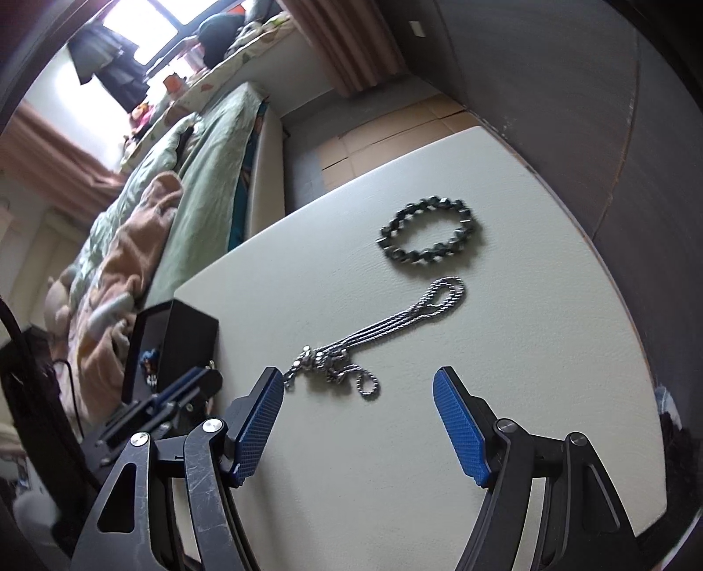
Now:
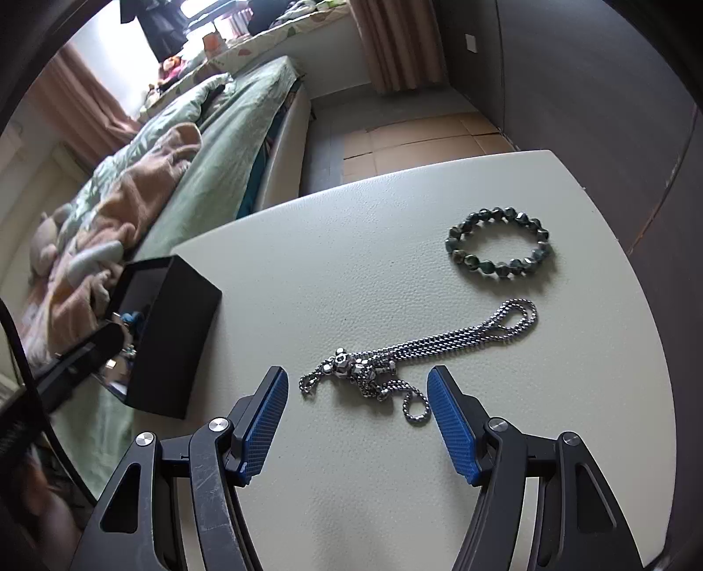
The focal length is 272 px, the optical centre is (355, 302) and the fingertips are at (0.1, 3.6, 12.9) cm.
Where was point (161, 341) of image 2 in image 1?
[174, 370]
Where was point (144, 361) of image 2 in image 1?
[164, 389]
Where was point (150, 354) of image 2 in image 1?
[167, 383]
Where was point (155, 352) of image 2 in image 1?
[171, 380]
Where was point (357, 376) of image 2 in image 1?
[318, 366]
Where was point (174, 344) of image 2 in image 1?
[185, 370]
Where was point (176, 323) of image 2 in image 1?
[184, 353]
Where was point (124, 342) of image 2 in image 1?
[147, 376]
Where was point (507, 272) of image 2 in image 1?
[433, 256]
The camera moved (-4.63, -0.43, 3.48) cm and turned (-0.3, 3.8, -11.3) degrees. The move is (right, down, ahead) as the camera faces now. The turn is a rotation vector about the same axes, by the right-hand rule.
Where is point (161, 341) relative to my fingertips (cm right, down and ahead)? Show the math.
In image 1: (174, 370)
Lens distortion: too large to triangulate
Depth ≈ 15.3 cm
Right of the camera ≈ -13.6 cm
Down from the camera ≈ 2.7 cm
Offset = (right, down, depth) - fingertips = (-13.6, 2.7, 15.3) - (0.1, 3.6, 12.9) = (-13.7, -0.9, 2.4) cm
Would the fingertips close on that exact spot? no
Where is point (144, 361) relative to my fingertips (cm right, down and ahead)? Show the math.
In image 1: (164, 389)
Lens distortion: too large to triangulate
Depth ≈ 13.8 cm
Right of the camera ≈ -14.1 cm
Down from the camera ≈ 3.9 cm
Offset = (right, down, depth) - fingertips = (-14.1, 3.9, 13.8) - (0.1, 3.6, 12.9) = (-14.2, 0.3, 0.9) cm
Would the fingertips close on that exact spot? no
